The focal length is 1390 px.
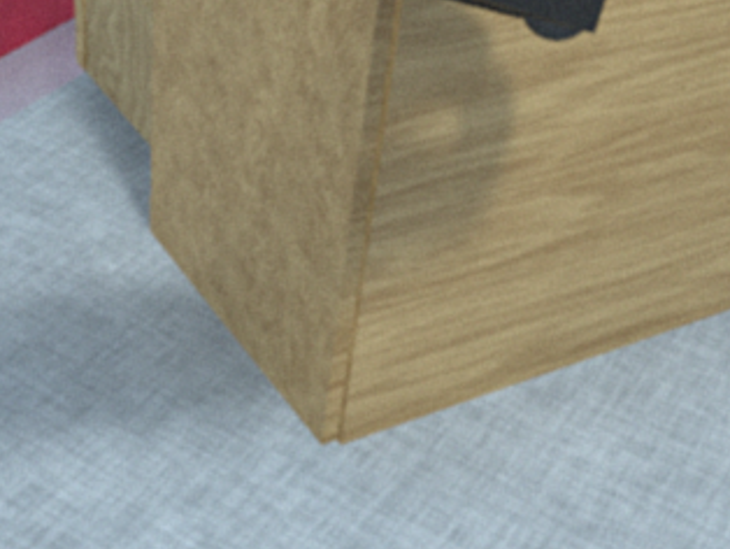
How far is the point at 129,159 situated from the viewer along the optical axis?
2.523ft

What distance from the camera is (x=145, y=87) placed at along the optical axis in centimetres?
73.9

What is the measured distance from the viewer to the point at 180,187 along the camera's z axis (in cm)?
66.7

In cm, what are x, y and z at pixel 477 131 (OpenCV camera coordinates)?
(4.3, -5.5, 53.8)

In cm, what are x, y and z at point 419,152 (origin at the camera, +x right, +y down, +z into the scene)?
(2.0, -4.6, 52.7)

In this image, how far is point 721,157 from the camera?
25.04 inches

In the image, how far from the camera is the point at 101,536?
548 mm

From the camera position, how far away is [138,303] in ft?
2.193

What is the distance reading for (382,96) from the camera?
505 millimetres

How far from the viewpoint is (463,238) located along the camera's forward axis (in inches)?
22.46

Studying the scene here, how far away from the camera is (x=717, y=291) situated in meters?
0.700
